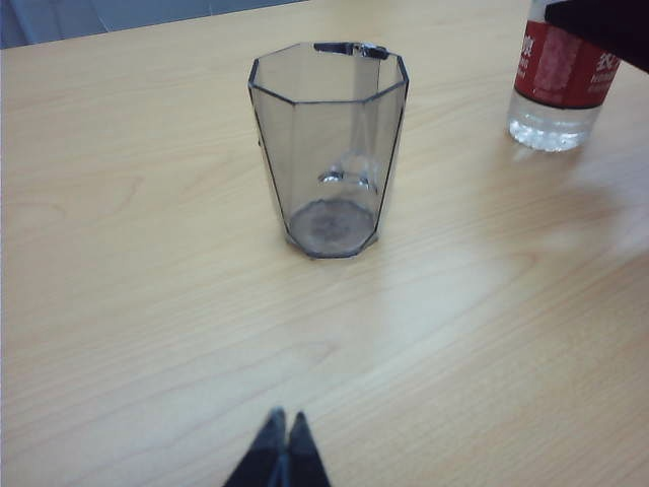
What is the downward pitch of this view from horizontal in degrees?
Approximately 42 degrees.
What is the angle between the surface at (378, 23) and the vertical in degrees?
Approximately 90 degrees.
